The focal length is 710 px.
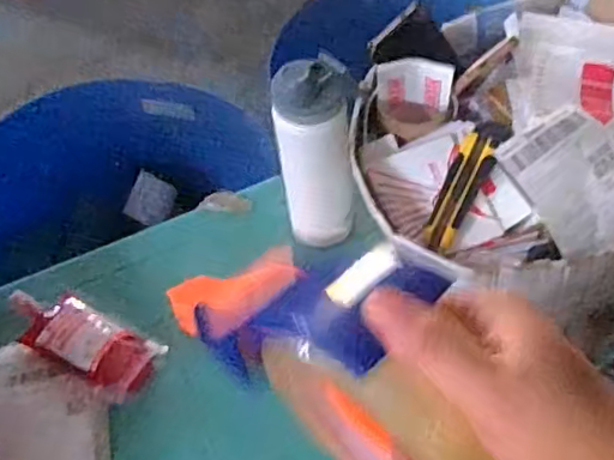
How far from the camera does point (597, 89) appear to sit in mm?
748

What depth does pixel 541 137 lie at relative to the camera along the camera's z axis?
0.639m

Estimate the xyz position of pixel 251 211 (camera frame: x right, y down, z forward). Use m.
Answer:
(-0.071, -0.024, 0.906)

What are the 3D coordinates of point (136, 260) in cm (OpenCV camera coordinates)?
(-20.4, 3.6, 85.7)

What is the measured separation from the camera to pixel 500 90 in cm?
75.9

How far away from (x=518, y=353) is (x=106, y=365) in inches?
22.32

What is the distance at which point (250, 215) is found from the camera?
35.63 inches

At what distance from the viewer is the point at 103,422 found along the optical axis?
72.2 centimetres

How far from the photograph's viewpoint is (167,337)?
29.85 inches

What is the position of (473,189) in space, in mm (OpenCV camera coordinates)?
(170, -41, 724)

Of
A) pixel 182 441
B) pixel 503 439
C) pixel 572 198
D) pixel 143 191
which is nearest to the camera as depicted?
pixel 503 439

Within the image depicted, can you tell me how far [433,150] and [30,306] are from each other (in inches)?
18.69

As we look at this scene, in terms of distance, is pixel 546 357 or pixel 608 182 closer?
pixel 546 357

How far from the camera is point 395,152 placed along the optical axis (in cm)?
76.3

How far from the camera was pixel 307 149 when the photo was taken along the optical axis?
2.379ft

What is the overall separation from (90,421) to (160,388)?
0.242 ft

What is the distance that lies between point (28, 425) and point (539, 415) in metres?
0.597

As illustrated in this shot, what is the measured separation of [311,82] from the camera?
653 mm

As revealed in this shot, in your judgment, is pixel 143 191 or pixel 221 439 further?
pixel 143 191

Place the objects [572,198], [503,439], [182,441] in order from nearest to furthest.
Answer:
1. [503,439]
2. [572,198]
3. [182,441]

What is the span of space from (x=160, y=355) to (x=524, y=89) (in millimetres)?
475

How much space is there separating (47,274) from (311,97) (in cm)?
43.6
